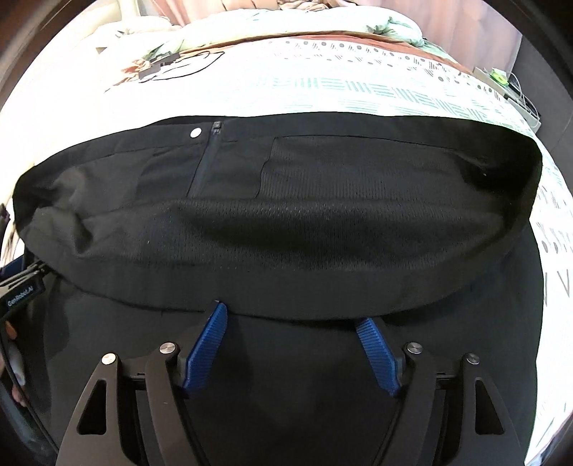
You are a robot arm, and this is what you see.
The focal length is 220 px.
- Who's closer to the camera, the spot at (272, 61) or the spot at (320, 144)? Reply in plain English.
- It's the spot at (320, 144).
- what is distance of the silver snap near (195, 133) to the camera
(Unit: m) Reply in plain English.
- 0.191 m, roughly.
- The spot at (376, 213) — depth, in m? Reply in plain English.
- Somewhere near 0.107 m.
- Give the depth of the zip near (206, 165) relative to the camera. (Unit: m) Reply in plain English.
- Looks like 0.173 m.
